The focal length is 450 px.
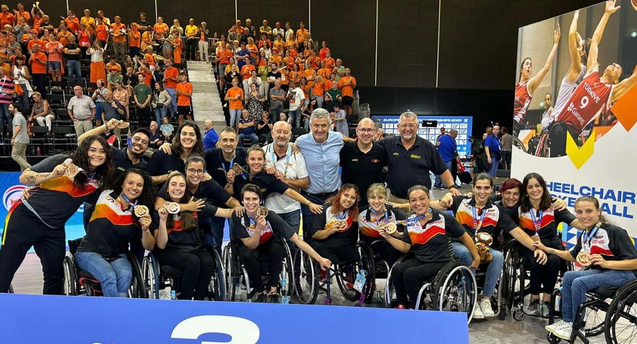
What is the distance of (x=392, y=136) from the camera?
14.6ft

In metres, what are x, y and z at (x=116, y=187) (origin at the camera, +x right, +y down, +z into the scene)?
(-1.54, 0.12, 3.44)

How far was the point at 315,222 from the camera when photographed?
392 centimetres

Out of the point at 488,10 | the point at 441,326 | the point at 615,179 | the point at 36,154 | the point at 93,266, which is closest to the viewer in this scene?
the point at 441,326

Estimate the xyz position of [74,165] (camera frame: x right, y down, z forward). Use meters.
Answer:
(-1.74, -0.05, 3.21)

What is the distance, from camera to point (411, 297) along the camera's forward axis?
341cm

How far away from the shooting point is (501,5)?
59.8 feet

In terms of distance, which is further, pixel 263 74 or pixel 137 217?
pixel 263 74

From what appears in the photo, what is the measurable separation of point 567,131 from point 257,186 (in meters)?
4.25

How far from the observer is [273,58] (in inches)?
503

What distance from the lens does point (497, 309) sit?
3.94 meters

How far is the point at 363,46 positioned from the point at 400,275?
1516 centimetres

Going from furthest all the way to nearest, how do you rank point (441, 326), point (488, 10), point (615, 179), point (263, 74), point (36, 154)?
point (488, 10) → point (263, 74) → point (36, 154) → point (615, 179) → point (441, 326)

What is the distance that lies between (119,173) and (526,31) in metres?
5.89

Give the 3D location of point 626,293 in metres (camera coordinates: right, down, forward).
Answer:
(2.04, 0.80, 2.98)

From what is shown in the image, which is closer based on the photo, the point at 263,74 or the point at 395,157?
the point at 395,157

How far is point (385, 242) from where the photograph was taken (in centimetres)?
388

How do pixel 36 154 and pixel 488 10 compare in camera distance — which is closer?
pixel 36 154

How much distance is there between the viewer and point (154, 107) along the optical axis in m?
10.4

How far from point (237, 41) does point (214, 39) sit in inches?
127

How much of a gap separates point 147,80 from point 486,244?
30.2 ft

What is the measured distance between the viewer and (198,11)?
16.2 meters

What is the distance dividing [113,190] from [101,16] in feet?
36.3
